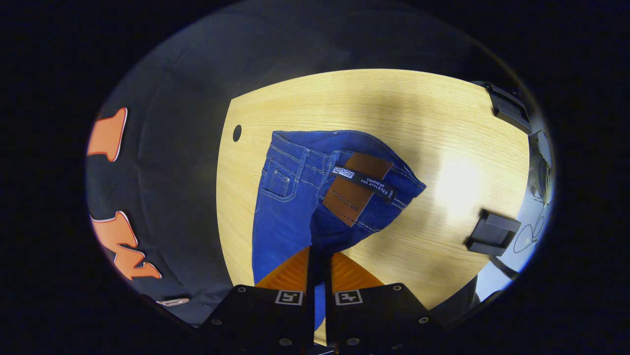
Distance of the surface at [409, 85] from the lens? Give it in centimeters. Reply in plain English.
The surface at [409, 85] has a depth from the camera of 13.8 centimeters.
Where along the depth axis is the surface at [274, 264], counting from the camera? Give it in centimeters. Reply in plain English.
The surface at [274, 264] is at a depth of 29.5 centimeters.
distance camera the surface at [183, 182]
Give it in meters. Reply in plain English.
In this image, the depth of the surface at [183, 182] is roughly 0.362 meters.
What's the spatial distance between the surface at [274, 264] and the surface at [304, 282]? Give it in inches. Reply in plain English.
The Euclidean distance from the surface at [274, 264] to the surface at [304, 282] measures 10.7 inches.
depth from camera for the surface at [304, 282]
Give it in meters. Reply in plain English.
The surface at [304, 282] sits 0.077 meters from the camera.
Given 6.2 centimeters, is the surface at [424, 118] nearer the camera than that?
No
